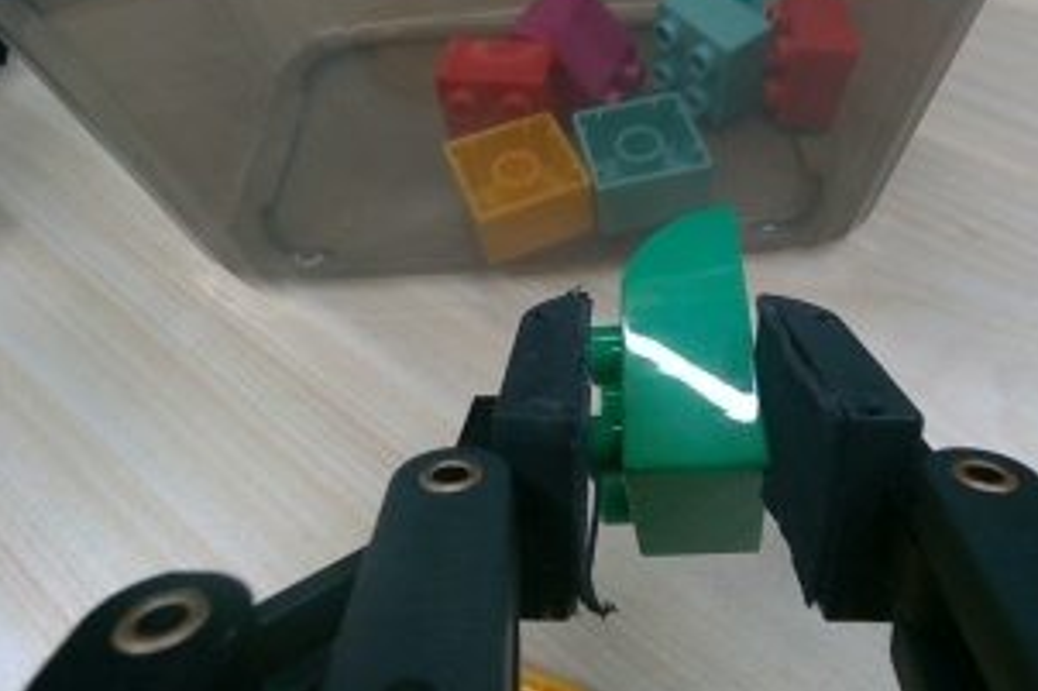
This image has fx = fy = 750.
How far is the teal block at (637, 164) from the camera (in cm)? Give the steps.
Real size ≈ 2.7 cm
Edges: (593, 175), (703, 148)
Size in pixels = √((703 - 593)² + (175 - 148)²) = 113 px
Depth = focal length × real size / size in pixels = 750 × 2.7 / 113 = 17.9 cm
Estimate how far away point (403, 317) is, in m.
0.21
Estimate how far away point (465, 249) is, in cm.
20.3
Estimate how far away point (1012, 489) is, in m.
0.07
